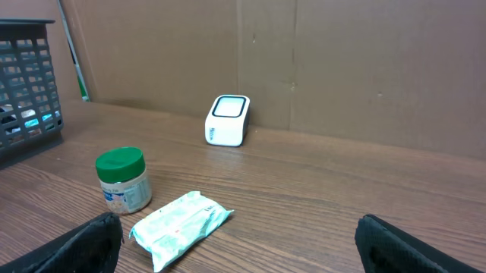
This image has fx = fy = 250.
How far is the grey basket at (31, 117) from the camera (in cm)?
54.1
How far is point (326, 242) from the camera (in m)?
0.320
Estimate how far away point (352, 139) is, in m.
0.597
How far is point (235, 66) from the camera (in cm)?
65.2
